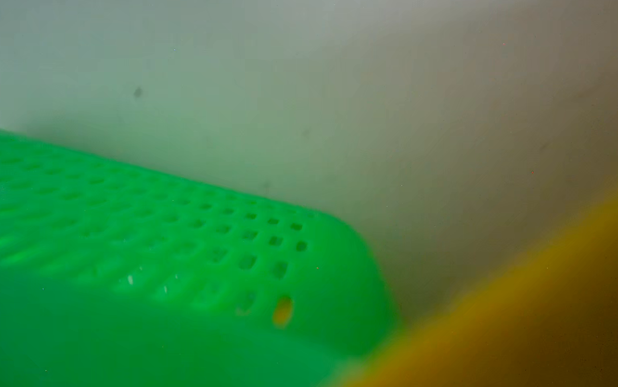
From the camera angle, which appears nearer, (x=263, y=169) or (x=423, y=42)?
(x=423, y=42)

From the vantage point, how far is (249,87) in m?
0.097

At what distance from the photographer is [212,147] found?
0.353 ft

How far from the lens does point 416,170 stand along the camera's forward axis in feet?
0.321

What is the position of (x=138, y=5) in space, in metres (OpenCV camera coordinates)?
(-0.056, -0.058, 0.094)

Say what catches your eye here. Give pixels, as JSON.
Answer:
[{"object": "blurred basket wall", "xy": [145, 239]}]

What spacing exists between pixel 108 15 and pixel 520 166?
14.9 centimetres

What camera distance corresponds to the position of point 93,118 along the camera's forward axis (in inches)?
4.41

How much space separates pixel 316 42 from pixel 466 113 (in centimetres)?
5.3

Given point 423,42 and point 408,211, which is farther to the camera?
point 408,211

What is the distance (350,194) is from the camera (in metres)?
0.105

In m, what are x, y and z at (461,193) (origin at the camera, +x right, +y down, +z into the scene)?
(0.057, 0.000, 0.098)

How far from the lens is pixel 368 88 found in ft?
0.296

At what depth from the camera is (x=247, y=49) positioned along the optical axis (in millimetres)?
93

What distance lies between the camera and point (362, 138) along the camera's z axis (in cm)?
9.7

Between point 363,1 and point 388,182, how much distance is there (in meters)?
0.054

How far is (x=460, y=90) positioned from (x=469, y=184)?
0.031 meters
